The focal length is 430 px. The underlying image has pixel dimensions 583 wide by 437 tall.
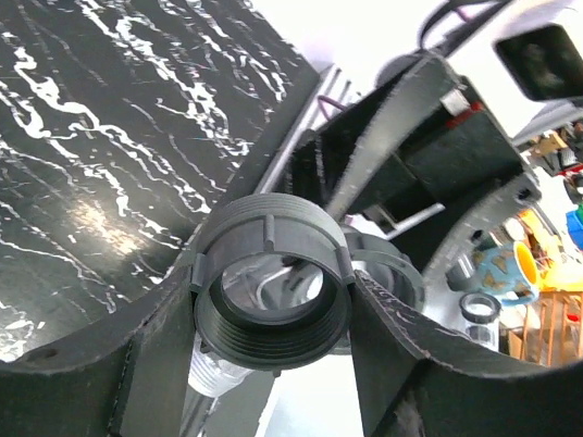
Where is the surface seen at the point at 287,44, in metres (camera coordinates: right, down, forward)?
(-0.007, -0.295, 0.716)

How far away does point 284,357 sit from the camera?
14.6cm

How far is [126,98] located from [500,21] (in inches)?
14.81

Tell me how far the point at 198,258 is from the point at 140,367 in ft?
0.188

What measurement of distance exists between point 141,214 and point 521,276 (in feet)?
2.123

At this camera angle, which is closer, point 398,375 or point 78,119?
point 398,375

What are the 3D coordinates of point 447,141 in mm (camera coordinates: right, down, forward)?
(85, -42, 234)

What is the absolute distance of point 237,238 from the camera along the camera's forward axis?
5.22 inches

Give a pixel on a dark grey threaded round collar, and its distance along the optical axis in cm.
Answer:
(255, 241), 12.8 cm

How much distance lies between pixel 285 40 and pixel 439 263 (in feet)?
1.928

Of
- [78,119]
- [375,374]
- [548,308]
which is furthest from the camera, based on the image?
[548,308]

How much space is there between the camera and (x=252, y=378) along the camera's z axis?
43.7cm

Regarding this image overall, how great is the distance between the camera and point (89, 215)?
1.260 ft

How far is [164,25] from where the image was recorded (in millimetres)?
534

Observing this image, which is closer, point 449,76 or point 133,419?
point 133,419

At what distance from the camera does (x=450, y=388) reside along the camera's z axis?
0.200 ft

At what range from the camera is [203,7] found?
0.599m

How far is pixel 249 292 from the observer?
0.167m
